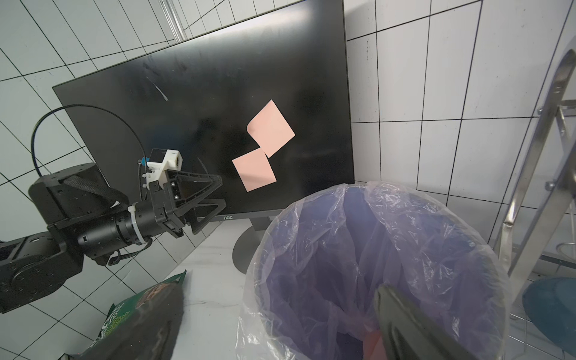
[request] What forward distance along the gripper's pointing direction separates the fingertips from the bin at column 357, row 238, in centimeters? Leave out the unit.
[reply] 21.4
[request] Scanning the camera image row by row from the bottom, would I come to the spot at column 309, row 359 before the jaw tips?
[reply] yes
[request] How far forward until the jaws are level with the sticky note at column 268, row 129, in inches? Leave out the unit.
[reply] 13.3
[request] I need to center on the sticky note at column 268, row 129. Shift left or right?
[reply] left
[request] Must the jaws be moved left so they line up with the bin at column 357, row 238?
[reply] no
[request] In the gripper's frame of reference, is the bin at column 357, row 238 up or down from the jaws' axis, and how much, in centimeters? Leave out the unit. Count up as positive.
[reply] -15.6
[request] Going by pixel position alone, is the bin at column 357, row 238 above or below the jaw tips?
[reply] above
